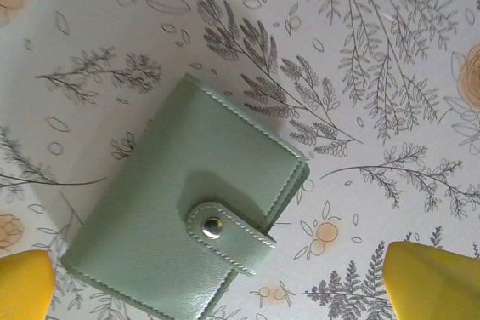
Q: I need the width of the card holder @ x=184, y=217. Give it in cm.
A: 8.0 cm
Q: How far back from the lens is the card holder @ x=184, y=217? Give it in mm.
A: 150 mm
